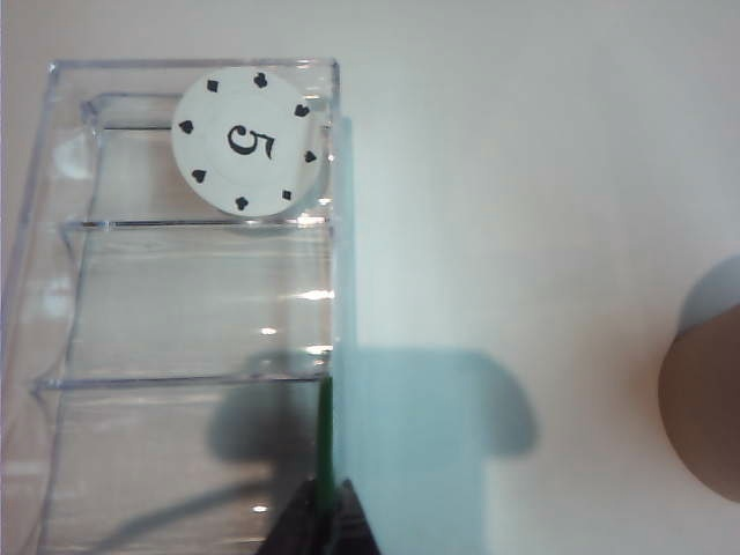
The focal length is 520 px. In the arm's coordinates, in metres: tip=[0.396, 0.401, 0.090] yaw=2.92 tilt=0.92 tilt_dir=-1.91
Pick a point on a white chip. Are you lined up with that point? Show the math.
White chip: at (245, 140)
Going straight down, the gripper lands at: (317, 479)
Gap right in the picture ≈ -0.025 m
Gap up in the picture ≈ 0.085 m
Picture right, in the arm's axes = (cos(yaw), sin(yaw)) = (cos(2.92), sin(2.92)) = (-0.976, 0.220)
Picture up, in the arm's axes = (-sin(yaw), cos(yaw)) = (-0.220, -0.976)
Move = gap right × picture right + gap up × picture up = -0.025 × (-0.976, 0.220) + 0.085 × (-0.220, -0.976) = (0.006, -0.088) m
New position = tip + move = (0.396, 0.401) + (0.006, -0.088) = (0.402, 0.313) m
Distance to move = √(0.006² + (-0.088)²) = 0.088 m
Lined up (within 0.02 m)? 0.088 ≥ 0.02, so no
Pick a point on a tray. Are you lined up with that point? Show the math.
Tray: at (185, 302)
Going straight down, the gripper lands at: (317, 479)
Gap right in the picture ≈ -0.039 m
Gap up in the picture ≈ 0.045 m
Picture right, in the arm's axes = (cos(yaw), sin(yaw)) = (cos(2.92), sin(2.92)) = (-0.976, 0.220)
Picture up, in the arm's axes = (-sin(yaw), cos(yaw)) = (-0.220, -0.976)
Move = gap right × picture right + gap up × picture up = -0.039 × (-0.976, 0.220) + 0.045 × (-0.220, -0.976) = (0.028, -0.053) m
New position = tip + move = (0.396, 0.401) + (0.028, -0.053) = (0.424, 0.348) m
Distance to move = √(0.028² + (-0.053)²) = 0.060 m
Lined up (within 0.02 m)? 0.060 ≥ 0.02, so no
